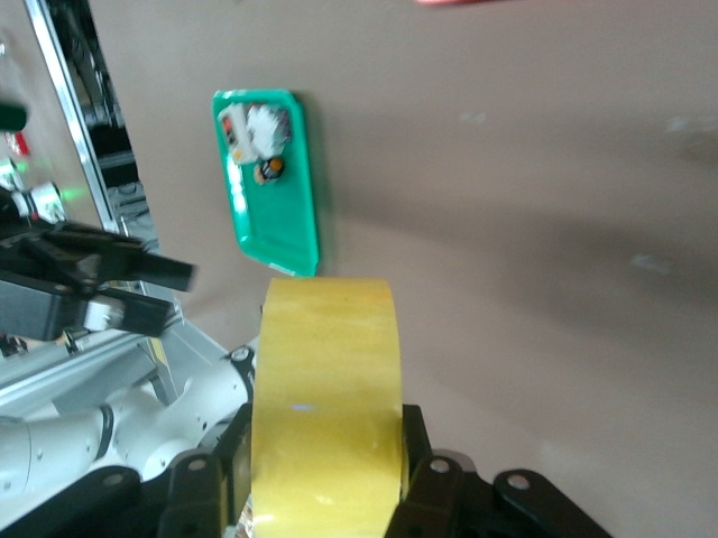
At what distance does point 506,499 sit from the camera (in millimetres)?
102

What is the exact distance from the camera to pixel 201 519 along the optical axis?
8.9cm

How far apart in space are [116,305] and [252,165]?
0.61 metres

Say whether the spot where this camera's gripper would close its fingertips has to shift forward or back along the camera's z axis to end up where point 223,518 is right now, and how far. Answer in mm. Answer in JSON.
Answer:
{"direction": "back", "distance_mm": 56}

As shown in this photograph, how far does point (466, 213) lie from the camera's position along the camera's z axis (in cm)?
55.7

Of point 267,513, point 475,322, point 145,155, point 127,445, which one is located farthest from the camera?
point 145,155

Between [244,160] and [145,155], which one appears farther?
[145,155]

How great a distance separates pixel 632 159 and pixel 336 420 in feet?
1.31

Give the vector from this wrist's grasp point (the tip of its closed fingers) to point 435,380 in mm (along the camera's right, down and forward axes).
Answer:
(132, 121, 550)

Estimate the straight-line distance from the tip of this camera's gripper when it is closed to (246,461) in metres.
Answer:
0.04

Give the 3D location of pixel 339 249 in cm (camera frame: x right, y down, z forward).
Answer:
(-4.0, -3.8, 77.0)

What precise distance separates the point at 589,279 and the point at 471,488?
1.404 feet

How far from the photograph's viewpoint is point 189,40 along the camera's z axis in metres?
0.87

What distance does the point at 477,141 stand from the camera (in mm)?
510

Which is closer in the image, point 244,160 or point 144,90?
point 244,160

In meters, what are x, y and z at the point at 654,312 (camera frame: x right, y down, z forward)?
(0.299, 0.042, 0.440)

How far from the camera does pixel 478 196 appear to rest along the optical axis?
0.54 m

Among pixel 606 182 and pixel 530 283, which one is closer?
pixel 606 182

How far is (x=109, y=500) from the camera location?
100 mm

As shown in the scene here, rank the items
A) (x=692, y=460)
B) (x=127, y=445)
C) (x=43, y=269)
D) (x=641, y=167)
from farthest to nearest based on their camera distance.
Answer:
(x=127, y=445)
(x=692, y=460)
(x=641, y=167)
(x=43, y=269)

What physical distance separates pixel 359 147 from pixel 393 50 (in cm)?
14.4

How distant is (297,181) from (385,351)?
66.2 centimetres

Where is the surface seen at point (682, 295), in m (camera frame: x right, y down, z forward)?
(0.311, 0.024, 0.417)

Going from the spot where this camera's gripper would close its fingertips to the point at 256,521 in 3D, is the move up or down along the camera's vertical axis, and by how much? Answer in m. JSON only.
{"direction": "down", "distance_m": 0.024}

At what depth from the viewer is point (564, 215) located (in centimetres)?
46.9

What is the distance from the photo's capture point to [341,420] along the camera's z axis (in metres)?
0.15

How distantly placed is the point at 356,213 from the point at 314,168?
0.369ft
